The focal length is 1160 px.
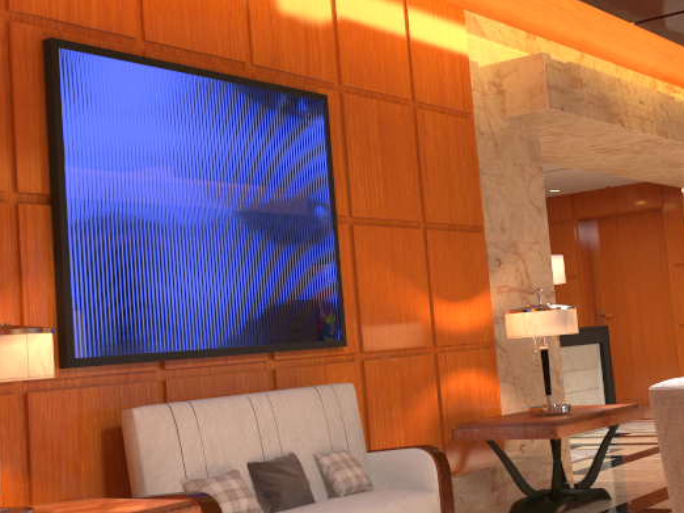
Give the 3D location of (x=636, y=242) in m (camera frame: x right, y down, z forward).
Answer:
(4.13, -0.20, 16.25)

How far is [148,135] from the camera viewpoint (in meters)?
5.53

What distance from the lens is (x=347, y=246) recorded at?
680 cm

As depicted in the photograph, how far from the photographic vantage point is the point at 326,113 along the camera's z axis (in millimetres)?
6679

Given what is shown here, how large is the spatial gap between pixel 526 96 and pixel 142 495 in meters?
4.73

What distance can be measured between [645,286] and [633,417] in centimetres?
887

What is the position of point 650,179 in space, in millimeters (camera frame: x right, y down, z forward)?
(3467, -869, 12986)

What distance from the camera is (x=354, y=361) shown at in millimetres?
6761

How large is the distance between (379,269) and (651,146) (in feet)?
15.0

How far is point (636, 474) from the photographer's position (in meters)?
8.86

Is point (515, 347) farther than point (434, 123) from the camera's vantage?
Yes

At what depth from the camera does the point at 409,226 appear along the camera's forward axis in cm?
739

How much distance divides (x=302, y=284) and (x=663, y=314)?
1073 cm

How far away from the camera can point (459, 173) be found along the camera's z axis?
26.0 feet

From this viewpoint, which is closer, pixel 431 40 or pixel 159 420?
pixel 159 420

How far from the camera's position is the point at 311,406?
5927 mm

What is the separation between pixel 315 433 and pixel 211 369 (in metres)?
0.61

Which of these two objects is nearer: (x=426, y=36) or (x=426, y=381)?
(x=426, y=381)

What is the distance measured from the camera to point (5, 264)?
4.86 metres

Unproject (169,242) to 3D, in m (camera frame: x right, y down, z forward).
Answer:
(-0.82, -0.07, 5.57)

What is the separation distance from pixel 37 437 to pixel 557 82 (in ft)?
16.8

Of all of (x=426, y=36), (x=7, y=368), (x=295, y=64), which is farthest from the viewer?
(x=426, y=36)

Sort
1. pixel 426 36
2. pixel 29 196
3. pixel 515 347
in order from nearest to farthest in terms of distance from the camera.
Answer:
pixel 29 196 < pixel 426 36 < pixel 515 347
